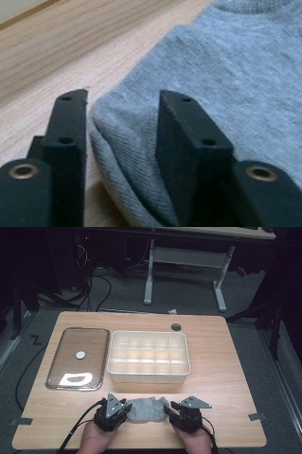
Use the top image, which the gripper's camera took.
Find the distance between the point at (180, 44) and the camera. Measure in meters. -> 0.127
Find the distance between the sock @ (268, 68) and the camera. Measure in meters. -> 0.132
Find the distance between the point at (169, 204) and the camera. Measure in meters. -> 0.090
Find the distance between the point at (207, 151) and the camera. Measure in meters. -> 0.074
